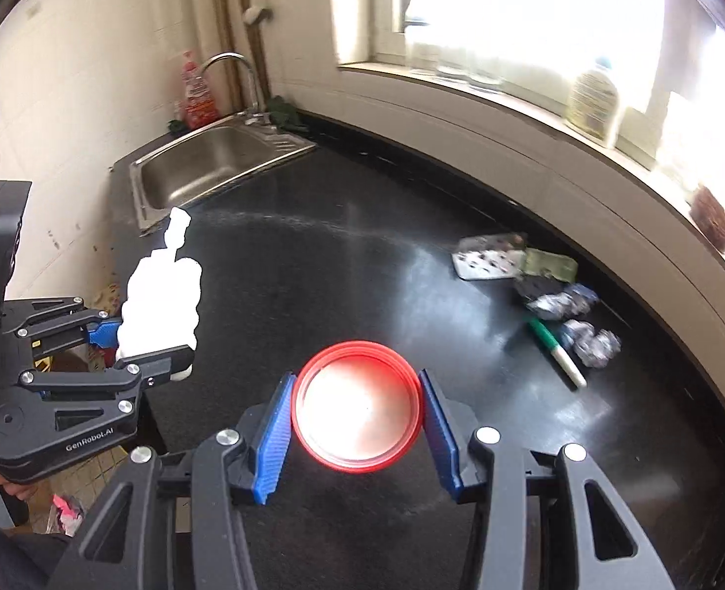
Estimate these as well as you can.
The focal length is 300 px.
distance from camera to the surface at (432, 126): 430 mm.
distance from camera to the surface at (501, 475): 56 mm.
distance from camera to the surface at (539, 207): 365 mm.
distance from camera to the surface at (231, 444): 68 mm.
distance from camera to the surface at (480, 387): 265 mm.
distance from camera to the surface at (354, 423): 111 mm.
